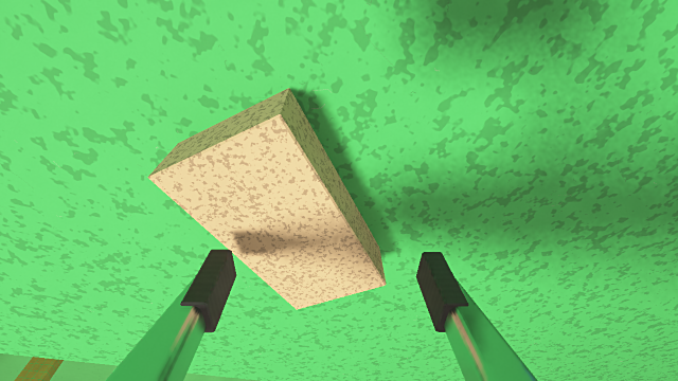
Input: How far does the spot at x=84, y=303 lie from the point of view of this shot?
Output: 209mm.
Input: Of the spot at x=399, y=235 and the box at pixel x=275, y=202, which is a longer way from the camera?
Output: The spot at x=399, y=235.
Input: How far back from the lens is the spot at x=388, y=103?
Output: 118mm.
